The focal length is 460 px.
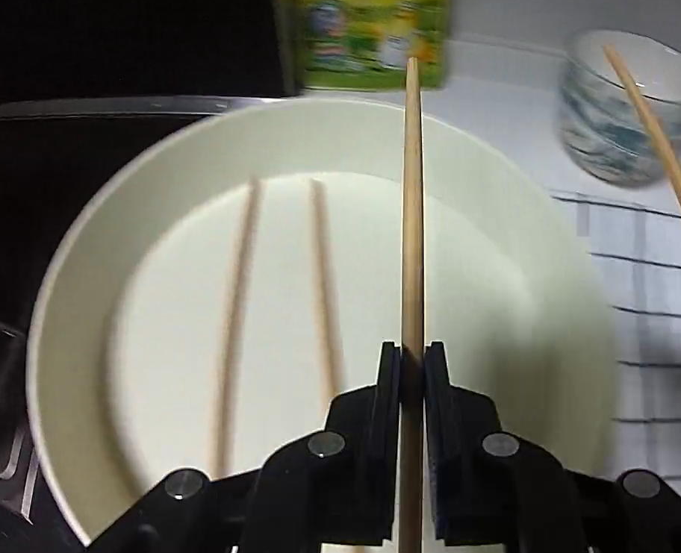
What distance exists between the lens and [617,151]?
27.4 cm

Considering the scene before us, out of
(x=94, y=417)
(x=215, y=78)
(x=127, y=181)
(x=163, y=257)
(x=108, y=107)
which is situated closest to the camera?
(x=94, y=417)

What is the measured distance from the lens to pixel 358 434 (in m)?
0.092

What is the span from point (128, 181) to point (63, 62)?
25.1cm

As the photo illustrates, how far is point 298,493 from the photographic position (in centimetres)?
7.2

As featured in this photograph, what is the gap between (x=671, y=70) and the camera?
0.269 meters

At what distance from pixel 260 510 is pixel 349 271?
0.211 m

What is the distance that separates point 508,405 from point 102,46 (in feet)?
1.434

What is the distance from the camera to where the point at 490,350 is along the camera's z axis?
0.244 meters

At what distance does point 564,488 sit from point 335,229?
235mm

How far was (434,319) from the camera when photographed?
25.6 centimetres

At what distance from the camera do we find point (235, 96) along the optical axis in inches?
14.88

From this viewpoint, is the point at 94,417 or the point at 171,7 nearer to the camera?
the point at 94,417

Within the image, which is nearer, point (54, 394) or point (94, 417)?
point (54, 394)

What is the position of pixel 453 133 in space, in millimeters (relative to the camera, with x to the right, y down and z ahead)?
(64, -83, 250)

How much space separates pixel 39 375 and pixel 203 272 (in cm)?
12.2

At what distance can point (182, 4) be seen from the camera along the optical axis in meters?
0.302

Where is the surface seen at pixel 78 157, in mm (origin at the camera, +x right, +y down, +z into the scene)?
(-254, -106, 376)

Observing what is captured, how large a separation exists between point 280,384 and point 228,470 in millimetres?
56

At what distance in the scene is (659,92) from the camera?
0.283 metres

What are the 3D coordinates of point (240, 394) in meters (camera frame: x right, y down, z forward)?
(-0.056, 0.064, 0.241)

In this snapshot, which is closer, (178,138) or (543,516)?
(543,516)

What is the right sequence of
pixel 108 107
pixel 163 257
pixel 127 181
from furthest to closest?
pixel 108 107, pixel 163 257, pixel 127 181
